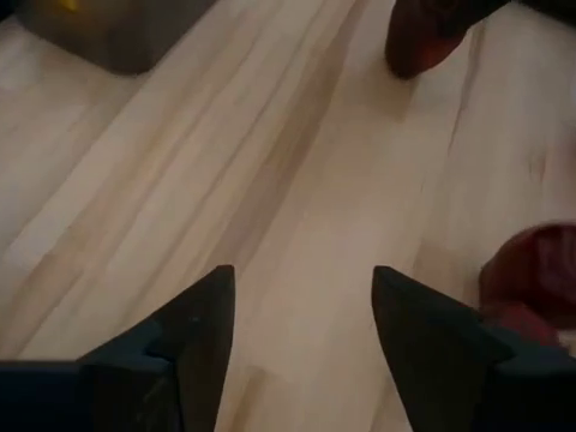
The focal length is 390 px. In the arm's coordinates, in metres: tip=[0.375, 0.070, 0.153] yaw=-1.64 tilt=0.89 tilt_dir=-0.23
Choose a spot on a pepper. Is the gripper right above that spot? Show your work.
Pepper: pixel (555, 270)
Going straight down, the gripper lands at: (245, 372)
Error right in the image ≈ 0.172 m
Error up in the image ≈ 0.049 m
Image right, in the arm's axes = (cos(yaw), sin(yaw)) = (cos(-1.64), sin(-1.64)) = (-0.069, -0.998)
Image up, in the arm's axes = (-sin(yaw), cos(yaw)) = (0.998, -0.069)
Move = error right × image right + error up × image up = 0.172 × (-0.069, -0.998) + 0.049 × (0.998, -0.069) = (0.037, -0.175) m
New position = tip + move = (0.375, 0.070) + (0.037, -0.175) = (0.412, -0.105) m
Distance to move = √(0.037² + (-0.175)²) = 0.179 m
Lined up (within 0.02 m)? 0.179 ≥ 0.02, so no
